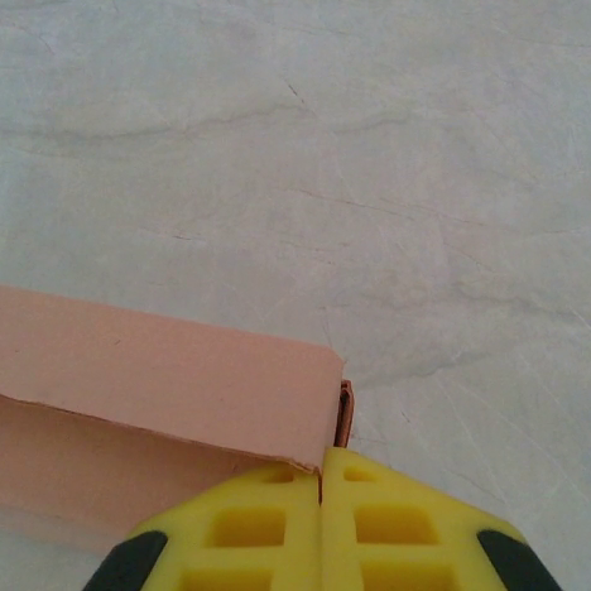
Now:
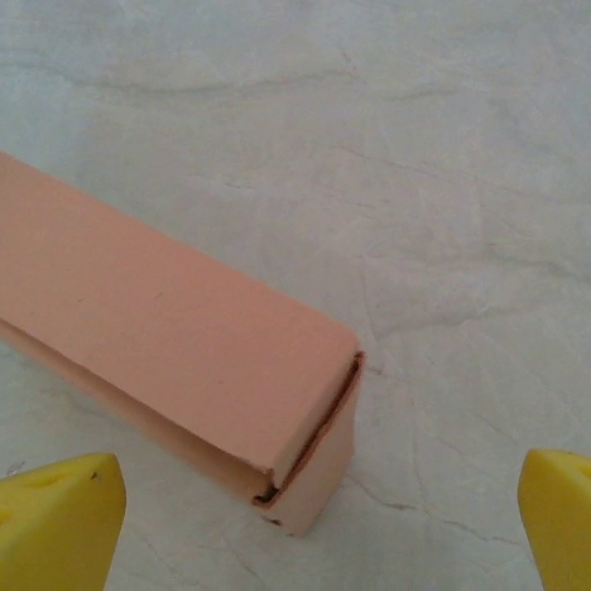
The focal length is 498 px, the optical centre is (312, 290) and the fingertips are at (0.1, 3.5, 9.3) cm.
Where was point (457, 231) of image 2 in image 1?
[422, 272]
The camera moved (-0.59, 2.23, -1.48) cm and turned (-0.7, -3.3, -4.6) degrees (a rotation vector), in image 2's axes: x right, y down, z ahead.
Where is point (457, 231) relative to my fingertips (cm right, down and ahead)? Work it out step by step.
Same point in image 1: (422, 272)
Lens distortion: small
Corrected for the turn = (422, 272) rotated by (0.7, 3.3, 4.6) degrees = (454, 276)
Parallax in y = 276 - 231 = 45 px
Pixels from centre = 276 - 290 = -14 px
Depth = (focal length × move down - pixels from centre × move ahead) / parallax = (498 × 2.23 - (-14) × (-1.48)) / 45 = (1110.54 - 20.72) / 45 = 1089.82 / 45 = 24.2 cm
Right of the camera = (x - centre x) × depth / focal length = (457 - 312) × 24.2 / 498 = 7.0 cm
Down from the camera = (y - centre y) × depth / focal length = (231 - 290) × 24.2 / 498 = -2.9 cm
From the fingertips = (right, down, depth) - fingertips = (7.0, -2.9, 24.2) - (0.1, 3.5, 9.3) = (6.9, -6.4, 14.9) cm
Between the fingers? no
